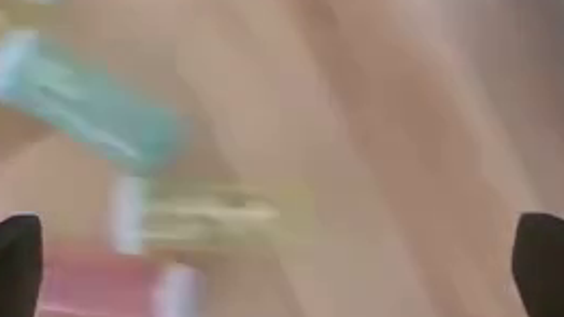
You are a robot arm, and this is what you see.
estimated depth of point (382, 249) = 25 centimeters.
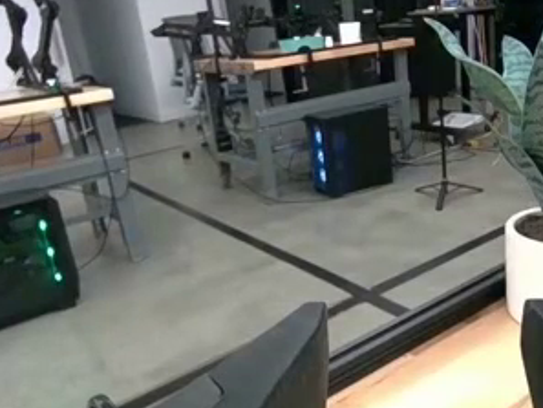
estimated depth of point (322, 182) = 374 centimeters.
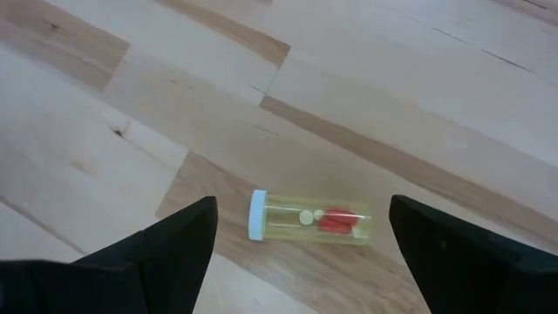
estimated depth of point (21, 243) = 18 centimeters.
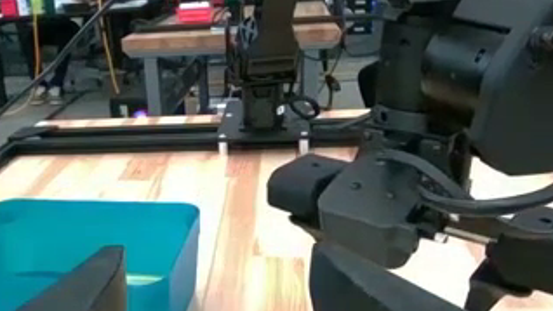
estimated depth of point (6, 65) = 404 centimeters.
